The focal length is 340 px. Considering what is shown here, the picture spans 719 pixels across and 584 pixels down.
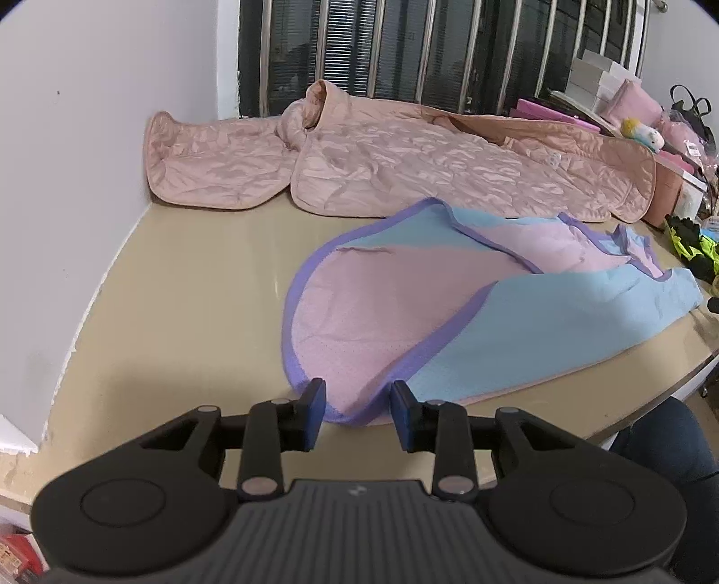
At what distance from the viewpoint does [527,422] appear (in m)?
0.08

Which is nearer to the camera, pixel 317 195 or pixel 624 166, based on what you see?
pixel 317 195

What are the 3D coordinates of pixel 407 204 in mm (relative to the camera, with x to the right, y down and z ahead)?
(52, -109, 346)

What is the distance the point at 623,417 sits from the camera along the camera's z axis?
169mm

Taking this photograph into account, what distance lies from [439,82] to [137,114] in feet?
2.58

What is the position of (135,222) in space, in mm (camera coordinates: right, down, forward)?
(-245, -92, 300)

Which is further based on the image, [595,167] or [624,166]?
[595,167]

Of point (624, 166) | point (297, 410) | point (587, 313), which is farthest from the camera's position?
point (624, 166)

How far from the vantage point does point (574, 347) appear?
0.21 metres

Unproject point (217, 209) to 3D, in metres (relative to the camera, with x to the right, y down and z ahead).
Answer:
(-0.153, -0.105, 0.331)

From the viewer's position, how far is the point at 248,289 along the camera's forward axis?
0.24 metres

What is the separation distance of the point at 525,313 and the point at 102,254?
1.165 ft

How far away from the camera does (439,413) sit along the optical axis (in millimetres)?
95

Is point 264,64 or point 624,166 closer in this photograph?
point 624,166

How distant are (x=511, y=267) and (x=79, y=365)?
0.35 m

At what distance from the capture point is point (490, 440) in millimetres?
90

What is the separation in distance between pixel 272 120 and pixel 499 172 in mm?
425

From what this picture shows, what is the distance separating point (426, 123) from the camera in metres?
0.73

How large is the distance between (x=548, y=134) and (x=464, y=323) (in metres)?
0.70

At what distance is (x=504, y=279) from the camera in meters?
0.26

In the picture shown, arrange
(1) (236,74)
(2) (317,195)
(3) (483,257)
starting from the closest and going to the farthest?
(3) (483,257), (2) (317,195), (1) (236,74)

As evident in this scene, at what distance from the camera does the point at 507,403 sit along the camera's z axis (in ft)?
0.59

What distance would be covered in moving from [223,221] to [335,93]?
0.52m
